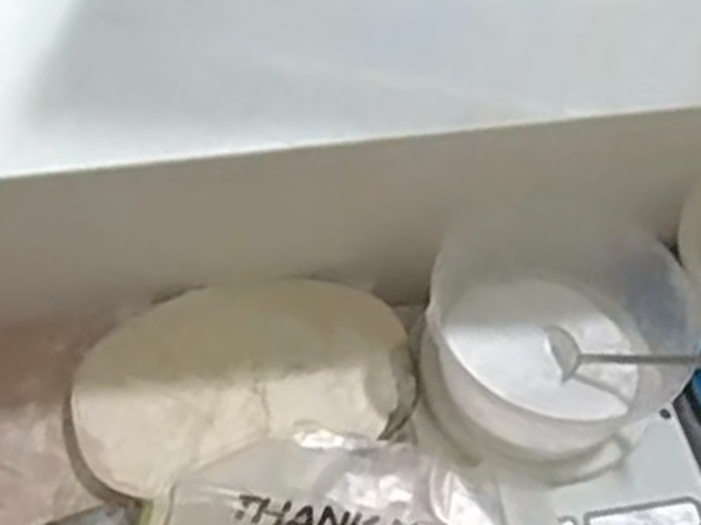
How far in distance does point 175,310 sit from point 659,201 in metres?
0.293

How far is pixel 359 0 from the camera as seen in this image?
509 millimetres

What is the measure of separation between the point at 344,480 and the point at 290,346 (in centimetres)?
9.9

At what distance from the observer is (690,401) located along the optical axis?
691 mm

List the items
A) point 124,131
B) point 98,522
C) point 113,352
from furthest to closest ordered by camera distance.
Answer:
point 113,352, point 98,522, point 124,131

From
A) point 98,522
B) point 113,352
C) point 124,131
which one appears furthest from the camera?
point 113,352

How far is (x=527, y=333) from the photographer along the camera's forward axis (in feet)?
2.235

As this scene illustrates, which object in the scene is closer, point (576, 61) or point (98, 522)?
point (576, 61)

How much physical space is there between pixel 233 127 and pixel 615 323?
0.309m

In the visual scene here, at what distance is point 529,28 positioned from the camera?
1.652ft

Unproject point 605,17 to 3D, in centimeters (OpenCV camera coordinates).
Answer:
(11.4, -11.0, 50.6)

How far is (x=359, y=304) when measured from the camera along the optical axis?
0.696 meters

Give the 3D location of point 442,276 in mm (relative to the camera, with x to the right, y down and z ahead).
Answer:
(51, 7, 639)

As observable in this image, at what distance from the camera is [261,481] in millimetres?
622

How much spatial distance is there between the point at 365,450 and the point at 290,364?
8.2 centimetres

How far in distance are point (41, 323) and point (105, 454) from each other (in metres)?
0.094

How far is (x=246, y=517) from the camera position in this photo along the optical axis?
1.983 ft

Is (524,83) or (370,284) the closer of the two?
(524,83)

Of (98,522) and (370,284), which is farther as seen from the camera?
(370,284)

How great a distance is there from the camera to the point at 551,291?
0.695 meters

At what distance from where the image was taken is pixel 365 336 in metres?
0.699

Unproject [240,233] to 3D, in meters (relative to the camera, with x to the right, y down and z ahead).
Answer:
(-0.064, -0.017, 0.652)
